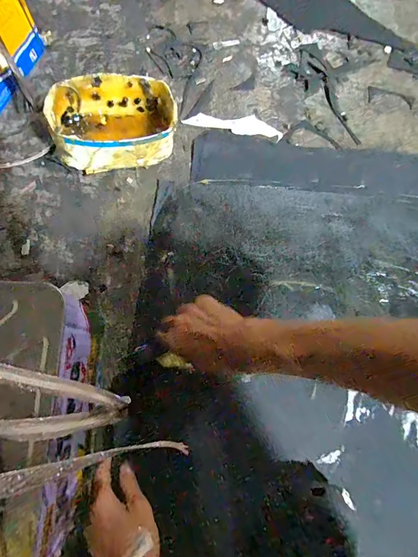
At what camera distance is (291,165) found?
59.7 centimetres

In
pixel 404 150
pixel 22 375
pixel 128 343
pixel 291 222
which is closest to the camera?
pixel 22 375

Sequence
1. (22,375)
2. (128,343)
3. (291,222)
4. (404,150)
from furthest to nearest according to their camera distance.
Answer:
(404,150) → (291,222) → (128,343) → (22,375)

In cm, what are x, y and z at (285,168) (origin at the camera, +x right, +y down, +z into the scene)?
(13.3, -19.5, 59.4)

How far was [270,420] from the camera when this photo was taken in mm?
516

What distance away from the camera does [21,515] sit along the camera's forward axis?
9.76 inches

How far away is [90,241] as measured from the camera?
1.787 feet

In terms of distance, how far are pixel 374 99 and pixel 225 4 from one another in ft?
1.221

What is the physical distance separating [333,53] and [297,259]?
17.83 inches

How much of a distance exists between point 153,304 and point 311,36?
630 mm

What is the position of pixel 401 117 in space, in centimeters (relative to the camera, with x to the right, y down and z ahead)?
(35.7, -30.4, 64.0)

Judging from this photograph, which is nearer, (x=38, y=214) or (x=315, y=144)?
(x=38, y=214)

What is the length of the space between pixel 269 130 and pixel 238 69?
15.5 centimetres

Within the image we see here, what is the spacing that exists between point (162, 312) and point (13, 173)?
1.166 feet

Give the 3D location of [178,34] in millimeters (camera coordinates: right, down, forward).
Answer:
(-62, -507, 645)

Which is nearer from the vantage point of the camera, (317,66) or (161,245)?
(161,245)

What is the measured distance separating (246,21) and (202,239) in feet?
1.641

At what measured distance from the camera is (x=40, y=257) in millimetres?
527

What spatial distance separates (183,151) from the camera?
1.954ft

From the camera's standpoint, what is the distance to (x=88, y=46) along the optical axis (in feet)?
2.019

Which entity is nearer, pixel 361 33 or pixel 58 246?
pixel 58 246

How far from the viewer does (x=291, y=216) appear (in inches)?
22.49

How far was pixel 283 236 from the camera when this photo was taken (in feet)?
1.850
